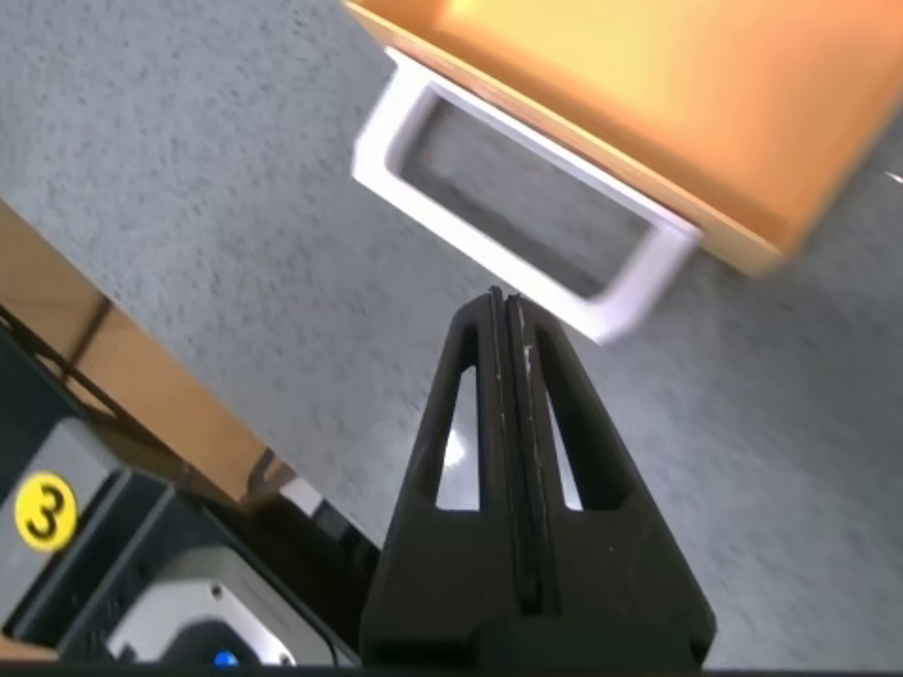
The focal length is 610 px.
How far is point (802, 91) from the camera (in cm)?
25.3
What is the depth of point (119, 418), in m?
0.43
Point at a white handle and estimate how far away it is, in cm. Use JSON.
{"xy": [602, 316], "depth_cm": 24.1}
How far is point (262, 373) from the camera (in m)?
0.33
